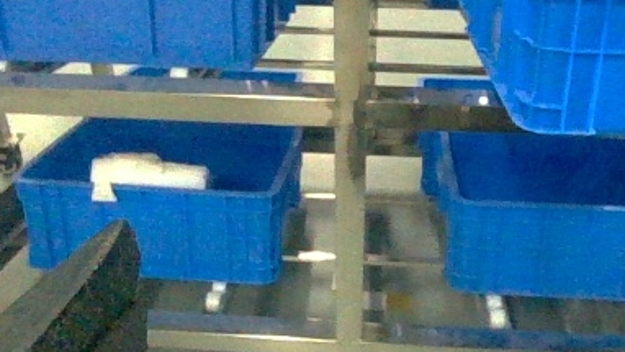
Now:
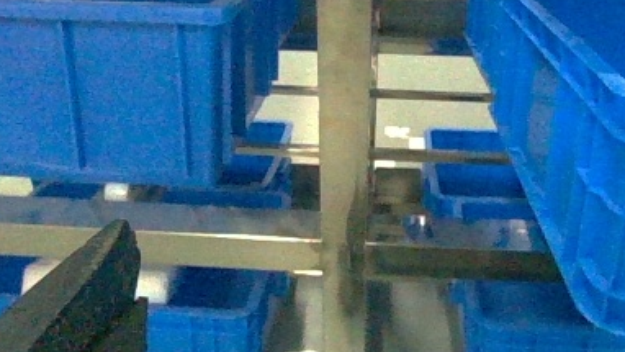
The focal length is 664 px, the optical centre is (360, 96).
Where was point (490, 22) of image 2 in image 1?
out of view
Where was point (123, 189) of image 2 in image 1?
[184, 71]
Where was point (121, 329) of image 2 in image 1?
on the gripper
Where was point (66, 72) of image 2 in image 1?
out of view
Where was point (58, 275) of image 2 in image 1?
on the gripper
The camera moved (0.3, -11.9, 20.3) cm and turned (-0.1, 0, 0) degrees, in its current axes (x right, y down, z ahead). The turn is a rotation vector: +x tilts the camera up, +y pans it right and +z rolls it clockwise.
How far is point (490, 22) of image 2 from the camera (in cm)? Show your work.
In image 1: out of view, so can't triangulate
Estimated depth ≈ 89.5 cm
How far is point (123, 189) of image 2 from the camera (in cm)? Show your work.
In image 1: (184, 71)
Lens distortion: small
Corrected for the turn = (184, 71) rotated by (0.1, 0, 0) degrees = (184, 70)
Shift in y = 70 - 189 = -119 px
Pixels from centre = 70 - 96 = -26 px
Depth = (focal length · move down - pixels from centre · move ahead) / shift = (664 · (-11.9) - (-26) · 20.3) / (-119) = (-7901.6 - (-527.8)) / (-119) = -7373.8 / (-119) = 62.0 cm
